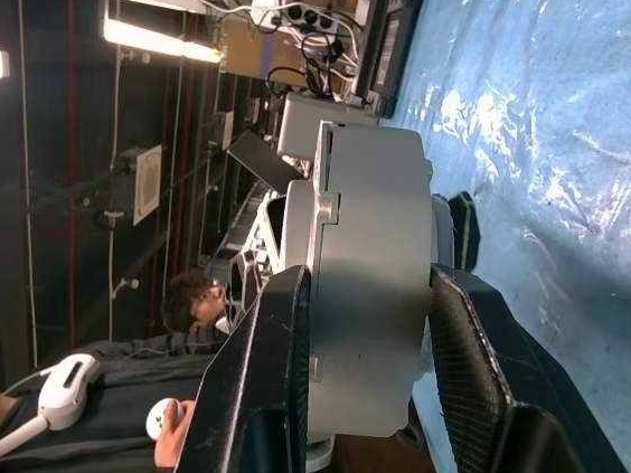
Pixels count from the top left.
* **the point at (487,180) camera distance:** 0.247 meters.
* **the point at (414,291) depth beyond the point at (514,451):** 0.031 meters.
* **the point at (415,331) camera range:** 0.096 meters.
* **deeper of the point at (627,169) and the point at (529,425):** The point at (627,169).
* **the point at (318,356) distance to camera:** 0.099 meters.
